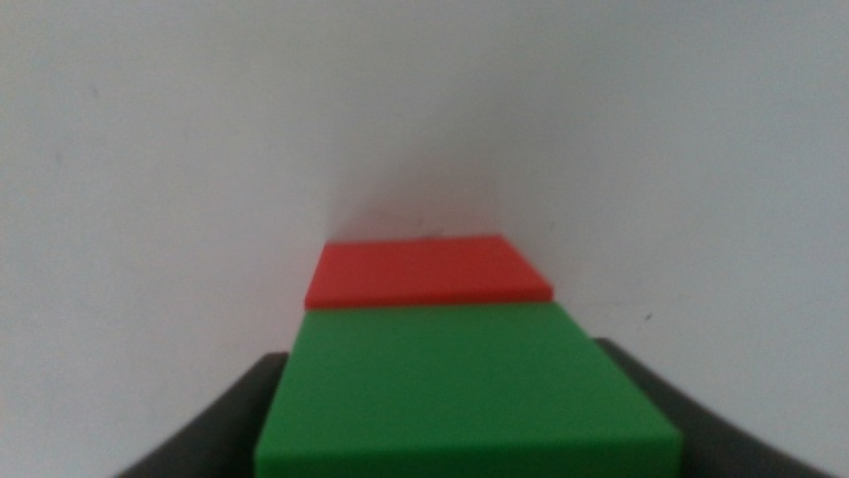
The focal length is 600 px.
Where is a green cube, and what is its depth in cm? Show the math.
Location: (453, 391)
Edges: (277, 390), (638, 390)
Span in the image = 638 - 277 = 361 px
True span ≈ 5.6 cm
Distance = focal length × true span / span in the image = 600 × 5.6 / 361 = 9.3 cm
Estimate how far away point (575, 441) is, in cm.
7.8
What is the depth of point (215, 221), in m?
0.16
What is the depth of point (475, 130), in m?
0.16
